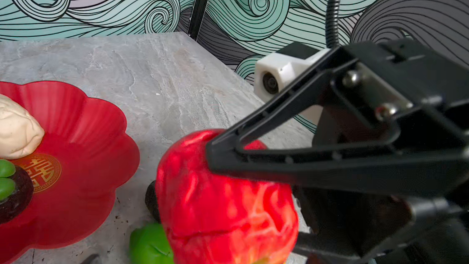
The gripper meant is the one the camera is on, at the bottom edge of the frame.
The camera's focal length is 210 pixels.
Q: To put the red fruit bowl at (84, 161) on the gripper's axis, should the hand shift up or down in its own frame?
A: down
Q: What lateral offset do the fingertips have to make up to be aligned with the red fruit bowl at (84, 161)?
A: 6.8 inches to the left
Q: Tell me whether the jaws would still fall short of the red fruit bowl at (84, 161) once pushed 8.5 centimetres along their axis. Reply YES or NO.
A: YES
